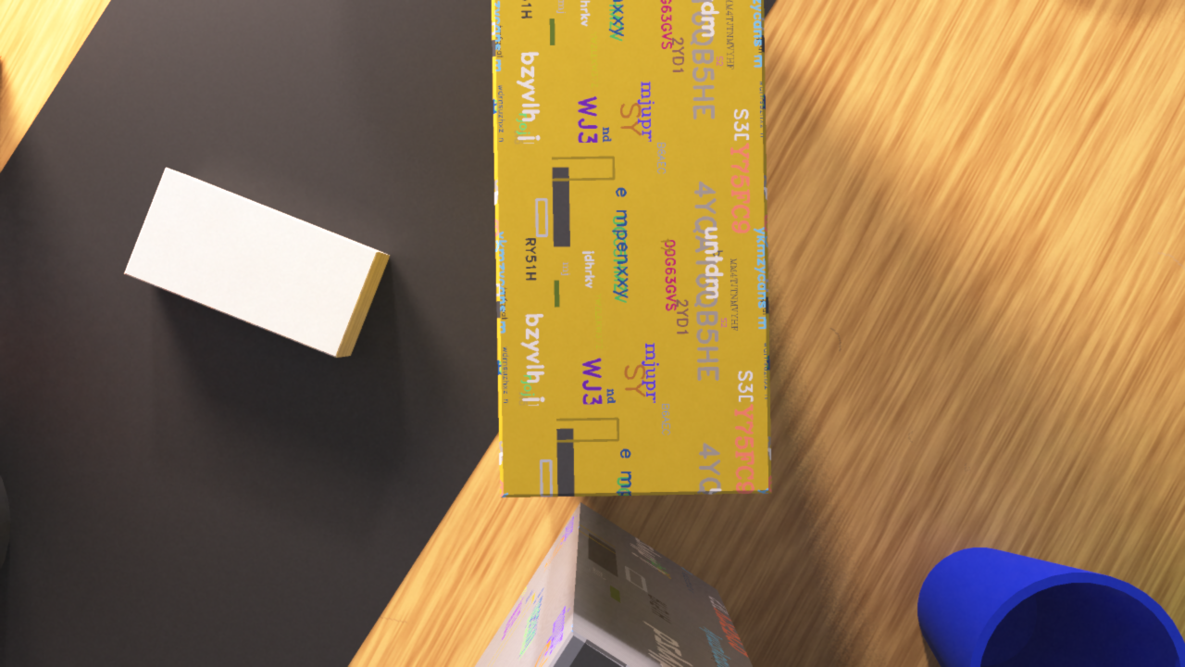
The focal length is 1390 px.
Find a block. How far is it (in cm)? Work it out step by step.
Location: (256, 264)
Edge pixels: (145, 220), (369, 308)
Span in pixels = √((369 - 145)² + (308 - 220)²) = 241 px
Physical span ≈ 8.4 cm
Depth = focal length × physical span / span in pixels = 1390 × 8.4 / 241 = 48.4 cm
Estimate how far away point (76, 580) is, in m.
0.522
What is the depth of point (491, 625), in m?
0.523
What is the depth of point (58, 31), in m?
0.521
